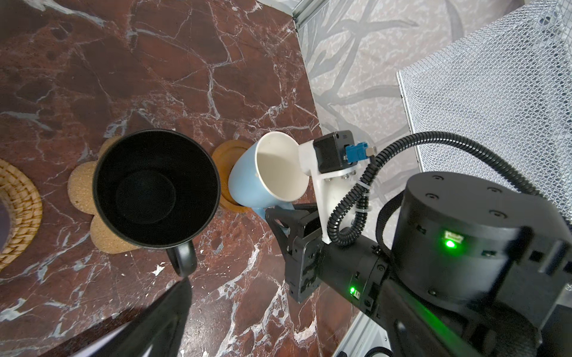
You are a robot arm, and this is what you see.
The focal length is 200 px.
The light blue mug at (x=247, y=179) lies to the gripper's left.
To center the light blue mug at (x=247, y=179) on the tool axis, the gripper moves 4.2 cm left and 2.2 cm down.
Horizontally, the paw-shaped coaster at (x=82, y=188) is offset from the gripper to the left.
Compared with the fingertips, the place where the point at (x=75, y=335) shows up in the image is lower.
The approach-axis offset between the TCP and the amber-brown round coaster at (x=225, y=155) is 23.0 cm.
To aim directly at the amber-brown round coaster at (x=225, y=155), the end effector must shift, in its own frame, down.
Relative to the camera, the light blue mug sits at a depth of 24.1 cm.
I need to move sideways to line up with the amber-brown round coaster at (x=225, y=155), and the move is 8.7 cm left.
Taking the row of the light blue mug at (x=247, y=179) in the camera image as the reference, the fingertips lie below it.
